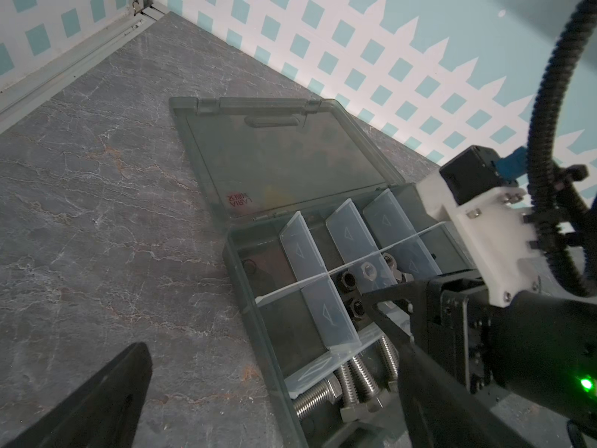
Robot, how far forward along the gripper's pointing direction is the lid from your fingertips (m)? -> 0.301 meters
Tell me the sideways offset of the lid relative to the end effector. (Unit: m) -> 0.014 meters to the right
